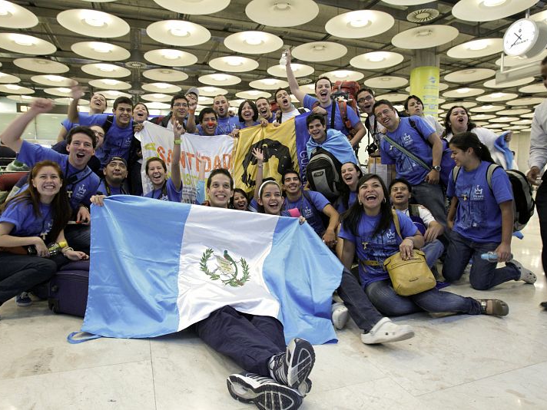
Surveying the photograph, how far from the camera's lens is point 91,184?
306 centimetres

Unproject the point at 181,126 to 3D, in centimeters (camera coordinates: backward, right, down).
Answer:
(-390, -96, -82)

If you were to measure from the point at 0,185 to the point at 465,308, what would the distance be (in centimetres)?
405

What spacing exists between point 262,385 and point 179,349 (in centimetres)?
75

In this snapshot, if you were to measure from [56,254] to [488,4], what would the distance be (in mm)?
6765

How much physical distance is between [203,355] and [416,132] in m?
3.07

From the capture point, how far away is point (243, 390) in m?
1.64

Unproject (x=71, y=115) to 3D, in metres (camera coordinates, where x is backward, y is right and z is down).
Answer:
(-3.74, -2.06, -0.91)

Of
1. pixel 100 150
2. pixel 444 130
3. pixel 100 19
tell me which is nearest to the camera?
pixel 100 150

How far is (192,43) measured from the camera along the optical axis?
276 inches

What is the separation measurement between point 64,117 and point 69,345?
19325 millimetres

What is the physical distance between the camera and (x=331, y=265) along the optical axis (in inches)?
105

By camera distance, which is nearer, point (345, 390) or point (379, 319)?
point (345, 390)

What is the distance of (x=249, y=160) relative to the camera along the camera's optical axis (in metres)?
4.22

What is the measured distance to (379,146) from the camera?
450 centimetres

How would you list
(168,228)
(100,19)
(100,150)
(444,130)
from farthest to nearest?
(100,19)
(444,130)
(100,150)
(168,228)

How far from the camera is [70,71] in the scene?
13.9 metres

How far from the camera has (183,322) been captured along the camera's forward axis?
220 centimetres

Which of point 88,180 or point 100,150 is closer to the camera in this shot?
point 88,180

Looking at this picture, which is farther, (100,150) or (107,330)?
(100,150)

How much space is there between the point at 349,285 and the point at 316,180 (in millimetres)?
1367

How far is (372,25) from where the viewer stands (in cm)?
650

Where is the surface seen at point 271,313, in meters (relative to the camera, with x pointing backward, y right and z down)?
(-2.24, -0.01, 0.65)
